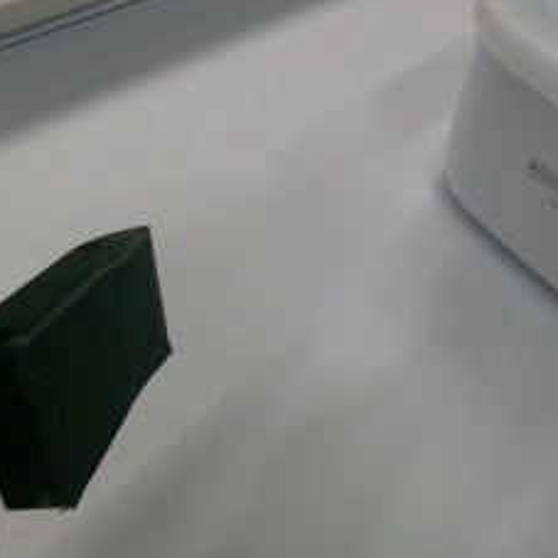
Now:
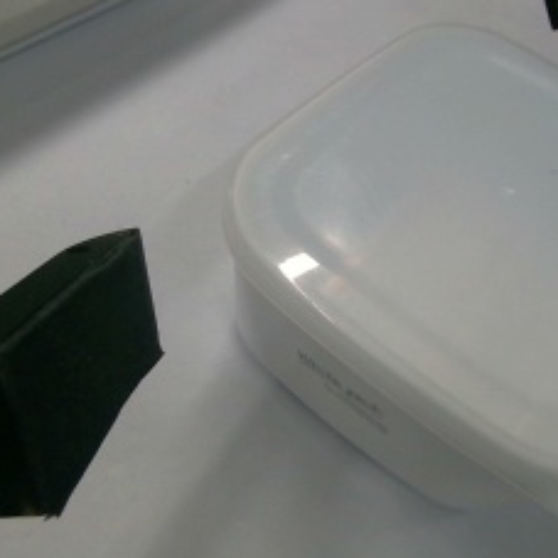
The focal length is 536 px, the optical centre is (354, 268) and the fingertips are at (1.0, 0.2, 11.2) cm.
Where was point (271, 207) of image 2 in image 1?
[529, 2]
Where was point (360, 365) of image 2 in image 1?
out of view
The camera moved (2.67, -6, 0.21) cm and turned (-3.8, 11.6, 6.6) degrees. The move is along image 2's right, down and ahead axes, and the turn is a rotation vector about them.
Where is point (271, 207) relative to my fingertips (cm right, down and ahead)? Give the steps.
Match in image 1: (529, 2)
Lens distortion: small
Without the rotation = (529, 2) rotated by (3.8, -11.6, -6.6) degrees = (386, -45)
Disparity in y = -45 - 207 = -252 px
Pixels from centre = -45 - 268 = -313 px
Depth = (focal length * move down - pixels from centre * move ahead) / disparity = (536 * (-6) - (-313) * 0.21) / (-252) = (-3216 - (-65.73)) / (-252) = -3150.27 / (-252) = 12.5 cm
Right of the camera = (x - centre x) * depth / focal length = (271 - 354) * 12.5 / 536 = -1.9 cm
Down from the camera = (y - centre y) * depth / focal length = (207 - 268) * 12.5 / 536 = -1.4 cm
Offset = (right, down, depth) - fingertips = (-1.9, -1.4, 12.5) - (1.0, 0.2, 11.2) = (-2.9, -1.6, 1.3) cm
Would closing now pinch that exact spot? no
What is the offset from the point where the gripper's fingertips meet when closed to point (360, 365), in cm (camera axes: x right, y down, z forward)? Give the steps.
Match in image 1: out of view, so can't triangulate
Depth by eye ~ 11.2 cm
Right of the camera = (x - centre x) * depth / focal length = (360 - 354) * 11.2 / 536 = 0.1 cm
Down from the camera = (y - centre y) * depth / focal length = (365 - 268) * 11.2 / 536 = 2.0 cm
Offset = (right, down, depth) - fingertips = (0.1, 2.0, 11.2) - (1.0, 0.2, 11.2) = (-0.9, 1.8, 0.0) cm
Would closing now pinch that exact spot? maybe
